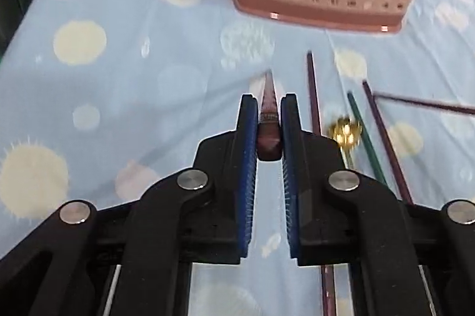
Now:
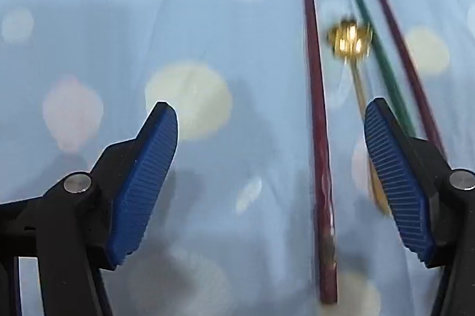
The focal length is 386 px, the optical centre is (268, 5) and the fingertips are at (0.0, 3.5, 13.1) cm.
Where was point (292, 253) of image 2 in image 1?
[303, 284]
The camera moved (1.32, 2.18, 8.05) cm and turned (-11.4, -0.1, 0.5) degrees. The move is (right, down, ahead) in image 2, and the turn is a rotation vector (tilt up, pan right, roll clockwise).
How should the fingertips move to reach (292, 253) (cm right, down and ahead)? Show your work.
Match in image 1: (303, 284)
Lens distortion: too large to triangulate
Depth ≈ 15.8 cm
Right of the camera ≈ 1.1 cm
Down from the camera ≈ 12.0 cm
Offset = (right, down, depth) - fingertips = (1.1, 12.0, 15.8) - (0.0, 3.5, 13.1) = (1.1, 8.5, 2.7) cm
Would closing now pinch that exact spot? no
